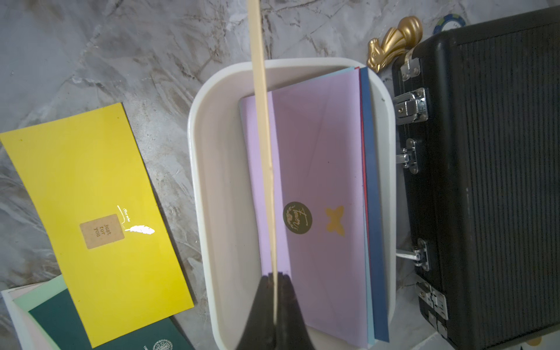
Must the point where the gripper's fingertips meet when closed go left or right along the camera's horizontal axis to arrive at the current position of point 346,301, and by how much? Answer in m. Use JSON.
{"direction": "right", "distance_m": 0.061}

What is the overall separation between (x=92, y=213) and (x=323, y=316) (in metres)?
0.25

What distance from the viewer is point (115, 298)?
213 mm

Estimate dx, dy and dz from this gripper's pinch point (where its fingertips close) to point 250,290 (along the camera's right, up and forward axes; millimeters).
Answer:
(-31, -78, 136)

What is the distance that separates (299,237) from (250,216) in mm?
64

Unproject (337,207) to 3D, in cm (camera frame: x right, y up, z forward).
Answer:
(5.0, -2.6, 16.0)

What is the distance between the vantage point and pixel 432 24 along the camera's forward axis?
21.6 cm

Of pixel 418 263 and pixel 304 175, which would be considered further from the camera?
pixel 418 263

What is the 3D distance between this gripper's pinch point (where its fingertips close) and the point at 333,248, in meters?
0.09

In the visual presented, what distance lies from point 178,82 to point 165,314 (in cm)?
23.8

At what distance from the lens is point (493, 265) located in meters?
0.18

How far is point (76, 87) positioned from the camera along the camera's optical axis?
191mm

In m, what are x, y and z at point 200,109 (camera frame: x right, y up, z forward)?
(-0.055, 0.043, 0.143)

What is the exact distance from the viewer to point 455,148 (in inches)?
6.64

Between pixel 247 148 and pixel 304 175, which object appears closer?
pixel 304 175

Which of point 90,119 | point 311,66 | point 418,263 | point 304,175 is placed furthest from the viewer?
point 418,263

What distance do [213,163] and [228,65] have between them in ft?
0.33

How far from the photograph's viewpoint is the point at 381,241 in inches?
6.42

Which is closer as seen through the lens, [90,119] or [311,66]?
[311,66]

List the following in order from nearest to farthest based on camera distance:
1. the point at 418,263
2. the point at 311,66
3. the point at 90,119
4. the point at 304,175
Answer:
the point at 311,66 → the point at 304,175 → the point at 90,119 → the point at 418,263

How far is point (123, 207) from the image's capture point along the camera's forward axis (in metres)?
0.21

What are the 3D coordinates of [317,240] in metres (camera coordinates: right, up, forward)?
(0.037, -0.055, 0.173)

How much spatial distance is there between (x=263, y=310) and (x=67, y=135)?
0.819 ft

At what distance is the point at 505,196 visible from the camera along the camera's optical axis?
0.18 m

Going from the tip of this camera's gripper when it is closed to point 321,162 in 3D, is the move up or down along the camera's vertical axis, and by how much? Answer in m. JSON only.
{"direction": "up", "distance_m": 0.059}

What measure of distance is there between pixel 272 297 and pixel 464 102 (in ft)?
0.68

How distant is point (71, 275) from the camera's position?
205mm
